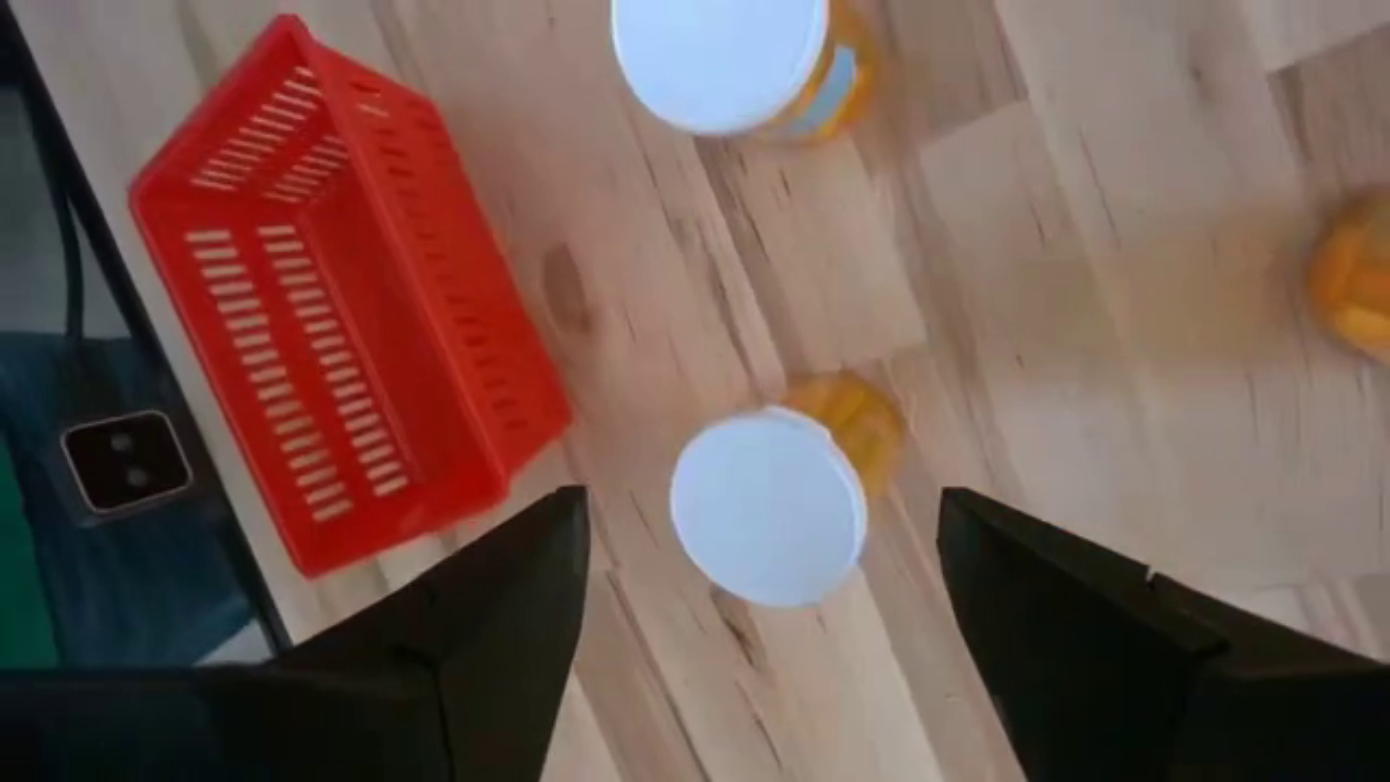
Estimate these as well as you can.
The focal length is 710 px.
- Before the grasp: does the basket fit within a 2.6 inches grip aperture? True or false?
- False.
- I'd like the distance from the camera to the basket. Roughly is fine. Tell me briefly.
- Depth: 11 inches.
